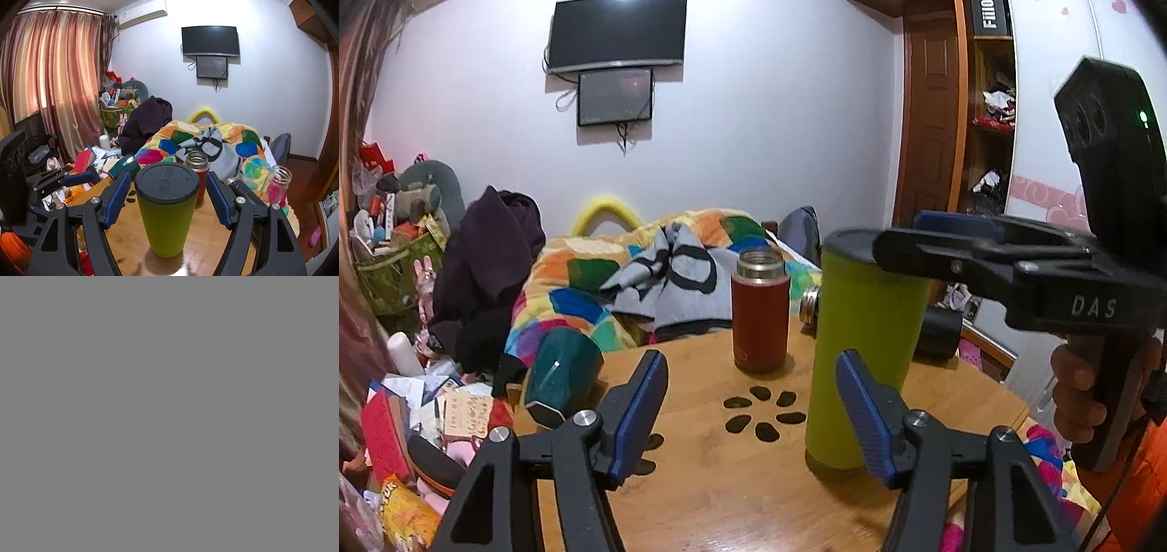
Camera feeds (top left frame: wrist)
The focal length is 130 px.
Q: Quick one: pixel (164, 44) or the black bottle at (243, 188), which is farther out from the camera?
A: Pixel (164, 44)
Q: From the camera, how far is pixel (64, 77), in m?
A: 1.233 m
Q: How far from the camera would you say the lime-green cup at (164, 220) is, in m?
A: 0.110 m
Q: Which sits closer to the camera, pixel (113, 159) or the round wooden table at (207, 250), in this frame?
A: The round wooden table at (207, 250)
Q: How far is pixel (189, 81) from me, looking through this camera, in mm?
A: 1671 mm
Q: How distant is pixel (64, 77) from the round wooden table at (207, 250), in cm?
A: 213.0 cm
